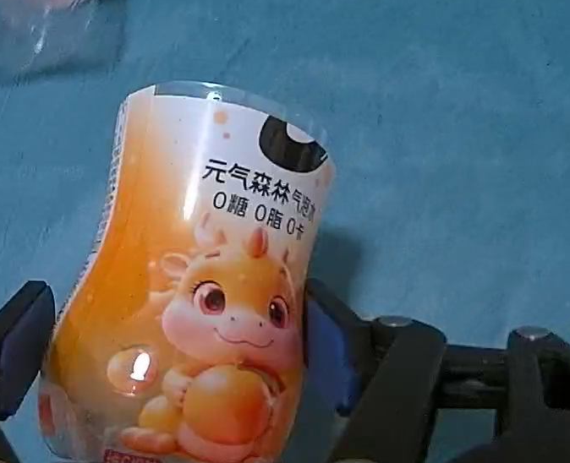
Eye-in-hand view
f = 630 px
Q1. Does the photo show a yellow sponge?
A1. No

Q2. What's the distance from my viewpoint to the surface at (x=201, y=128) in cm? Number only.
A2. 12.0

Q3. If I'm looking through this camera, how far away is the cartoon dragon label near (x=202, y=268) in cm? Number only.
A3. 11.5

